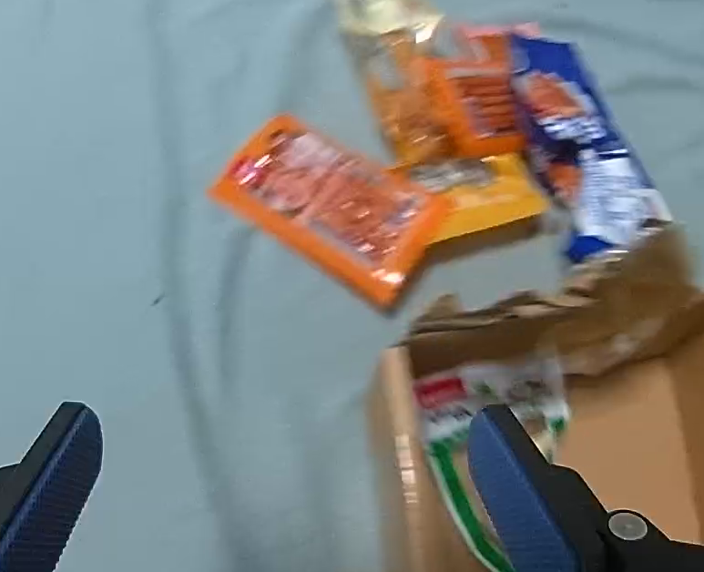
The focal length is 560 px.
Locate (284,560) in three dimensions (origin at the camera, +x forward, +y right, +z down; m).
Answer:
(0.209, -0.025, 0.112)

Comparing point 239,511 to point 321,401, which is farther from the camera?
point 321,401

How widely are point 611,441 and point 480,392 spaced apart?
0.281 feet

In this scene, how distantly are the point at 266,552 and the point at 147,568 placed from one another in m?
0.050

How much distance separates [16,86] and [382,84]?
239 millimetres

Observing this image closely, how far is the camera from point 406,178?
0.290 m

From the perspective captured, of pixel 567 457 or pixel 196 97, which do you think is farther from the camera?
pixel 196 97

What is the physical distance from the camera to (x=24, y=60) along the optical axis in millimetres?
320

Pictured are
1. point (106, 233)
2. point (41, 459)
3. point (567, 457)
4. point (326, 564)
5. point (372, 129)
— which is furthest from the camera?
point (372, 129)

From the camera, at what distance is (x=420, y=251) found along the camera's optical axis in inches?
10.54

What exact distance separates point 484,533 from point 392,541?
37 millimetres

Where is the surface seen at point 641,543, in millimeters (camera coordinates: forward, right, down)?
(71, 45, 39)

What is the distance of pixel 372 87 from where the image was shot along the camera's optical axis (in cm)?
30.7

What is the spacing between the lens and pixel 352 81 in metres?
0.325

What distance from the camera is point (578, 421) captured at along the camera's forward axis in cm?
24.5

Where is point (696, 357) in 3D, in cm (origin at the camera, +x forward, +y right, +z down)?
(24.2, 17.2, 3.7)

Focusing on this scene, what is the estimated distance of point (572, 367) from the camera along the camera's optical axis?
22.9 centimetres

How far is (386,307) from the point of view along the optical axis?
262 mm

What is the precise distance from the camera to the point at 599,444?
242 millimetres

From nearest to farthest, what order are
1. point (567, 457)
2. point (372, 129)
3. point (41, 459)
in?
point (41, 459) < point (567, 457) < point (372, 129)

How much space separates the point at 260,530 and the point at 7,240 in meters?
0.197

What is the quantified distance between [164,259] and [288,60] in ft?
0.502

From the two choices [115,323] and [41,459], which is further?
[115,323]
